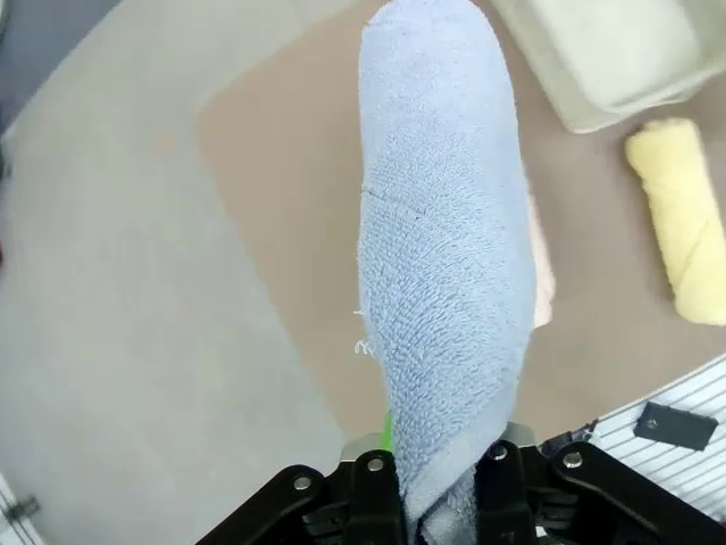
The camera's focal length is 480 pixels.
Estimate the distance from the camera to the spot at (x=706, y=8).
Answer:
36.8 cm.
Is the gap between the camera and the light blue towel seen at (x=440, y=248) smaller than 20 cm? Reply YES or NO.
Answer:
YES.
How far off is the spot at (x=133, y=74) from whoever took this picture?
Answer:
159.2 cm.
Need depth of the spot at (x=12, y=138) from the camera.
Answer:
186.7 cm.
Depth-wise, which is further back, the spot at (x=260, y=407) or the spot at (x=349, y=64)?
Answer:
The spot at (x=260, y=407).
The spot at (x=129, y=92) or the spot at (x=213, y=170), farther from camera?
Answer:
The spot at (x=129, y=92).
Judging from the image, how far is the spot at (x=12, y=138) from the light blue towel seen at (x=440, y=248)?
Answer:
256.3 cm.
